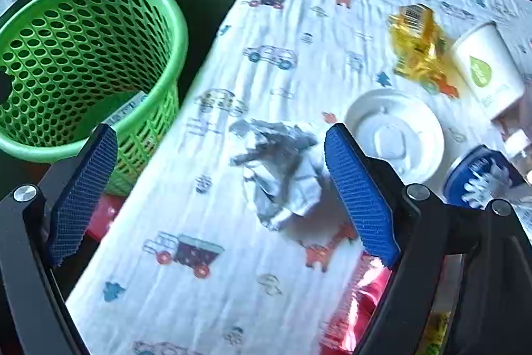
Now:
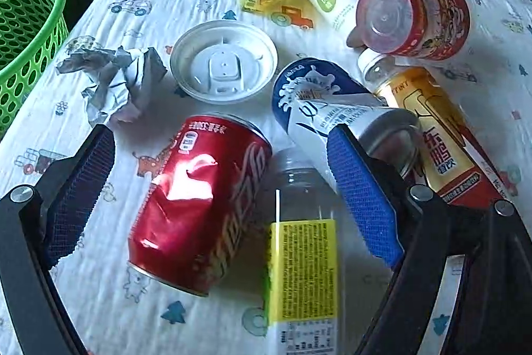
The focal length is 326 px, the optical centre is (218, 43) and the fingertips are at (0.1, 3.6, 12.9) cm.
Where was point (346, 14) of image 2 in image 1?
[499, 93]
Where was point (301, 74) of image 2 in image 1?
[487, 170]
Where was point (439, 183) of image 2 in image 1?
out of view
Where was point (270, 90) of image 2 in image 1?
[442, 176]
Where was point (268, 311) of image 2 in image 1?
out of view
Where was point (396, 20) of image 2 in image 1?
out of view
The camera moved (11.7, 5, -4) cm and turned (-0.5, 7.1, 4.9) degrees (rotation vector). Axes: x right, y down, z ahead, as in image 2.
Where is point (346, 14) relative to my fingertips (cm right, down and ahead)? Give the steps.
In image 1: (499, 93)
Lens distortion: too large to triangulate
Depth ~ 28.7 cm
Right of the camera ~ 12.0 cm
Down from the camera ~ -2.7 cm
From the fingertips = (right, down, depth) - fingertips = (12.0, -2.7, 28.7) - (0.1, 3.6, 12.9) = (11.9, -6.3, 15.8) cm
Is that point where the fingertips would close? no
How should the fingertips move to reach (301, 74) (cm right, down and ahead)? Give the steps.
In image 1: (487, 170)
Lens distortion: too large to triangulate
Depth ~ 21.8 cm
Right of the camera ~ 5.7 cm
Down from the camera ~ 2.2 cm
From the fingertips = (right, down, depth) - fingertips = (5.7, 2.2, 21.8) - (0.1, 3.6, 12.9) = (5.6, -1.4, 8.9) cm
Is that point where the fingertips would close? no
